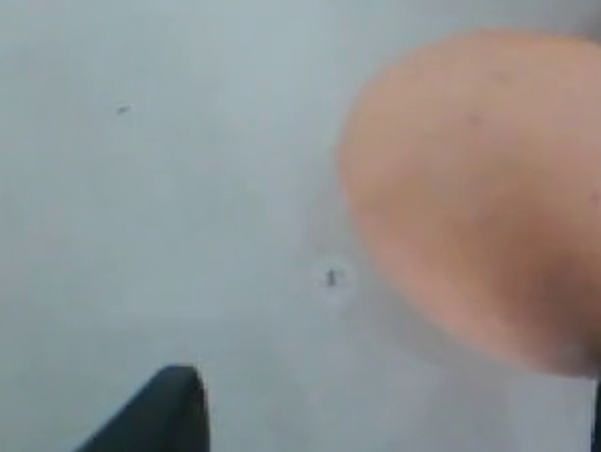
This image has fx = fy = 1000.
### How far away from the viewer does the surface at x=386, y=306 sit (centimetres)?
15.4 centimetres

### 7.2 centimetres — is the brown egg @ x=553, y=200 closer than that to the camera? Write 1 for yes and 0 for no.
0

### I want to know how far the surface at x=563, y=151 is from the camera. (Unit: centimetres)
11.5 centimetres

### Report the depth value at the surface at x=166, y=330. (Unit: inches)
5.9 inches

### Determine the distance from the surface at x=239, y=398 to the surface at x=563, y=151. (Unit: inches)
2.5 inches

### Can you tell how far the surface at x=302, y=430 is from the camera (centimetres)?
15.0 centimetres

